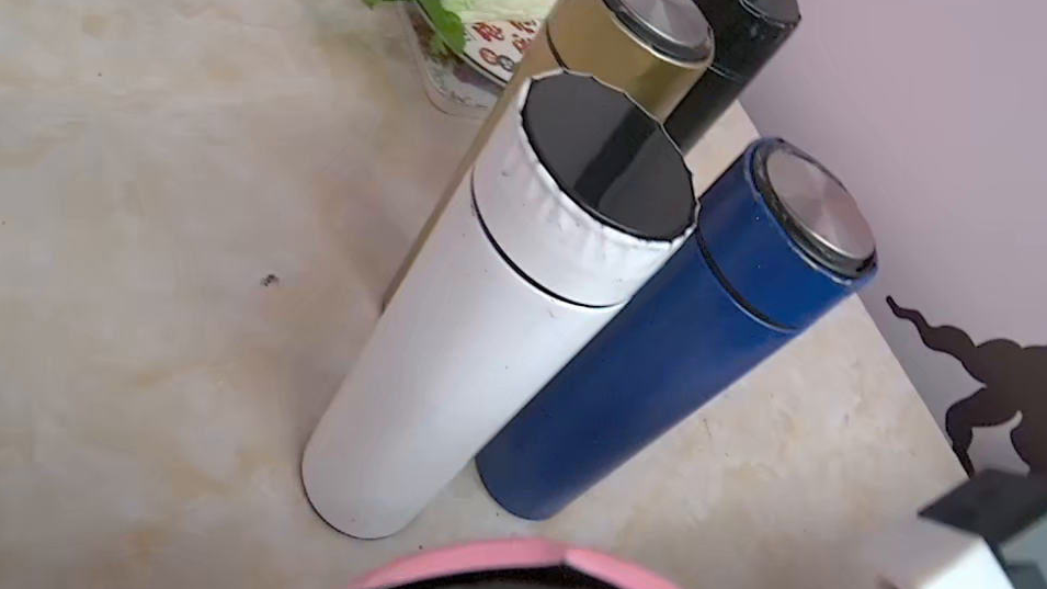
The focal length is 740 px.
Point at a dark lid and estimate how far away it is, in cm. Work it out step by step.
Position in the image: (609, 156)
Endpoints: (527, 85), (690, 224)
Size in the image = sqrt((690 - 527)^2 + (224 - 85)^2) = 214 px
Actual size: about 6.0 cm
Depth = focal length * actual size / size in the image = 740 * 6.0 / 214 = 20.7 cm
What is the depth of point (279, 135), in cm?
45.9
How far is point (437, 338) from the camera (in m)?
0.25
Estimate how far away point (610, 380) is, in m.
0.32
